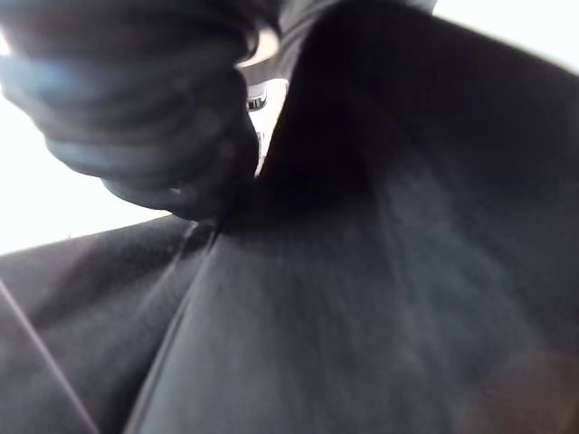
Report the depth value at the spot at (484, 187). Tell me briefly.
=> Maybe 6.8 centimeters.
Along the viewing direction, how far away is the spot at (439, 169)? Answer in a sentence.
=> The spot at (439, 169) sits about 7.4 centimeters away.
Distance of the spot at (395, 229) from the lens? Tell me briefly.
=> 7.1 centimeters, roughly.
